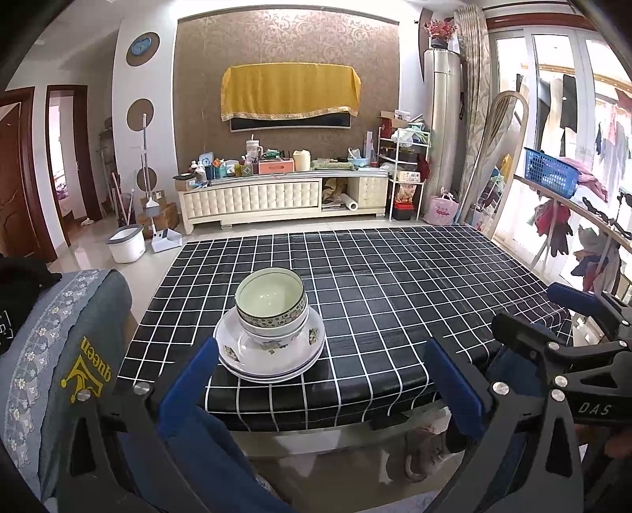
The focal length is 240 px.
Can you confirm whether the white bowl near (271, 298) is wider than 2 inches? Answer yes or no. yes
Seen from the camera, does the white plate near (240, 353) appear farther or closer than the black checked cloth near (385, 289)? closer
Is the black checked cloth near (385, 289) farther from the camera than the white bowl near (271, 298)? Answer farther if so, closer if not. farther
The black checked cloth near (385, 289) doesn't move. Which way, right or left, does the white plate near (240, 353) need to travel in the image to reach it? right
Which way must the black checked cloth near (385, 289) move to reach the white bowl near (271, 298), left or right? left
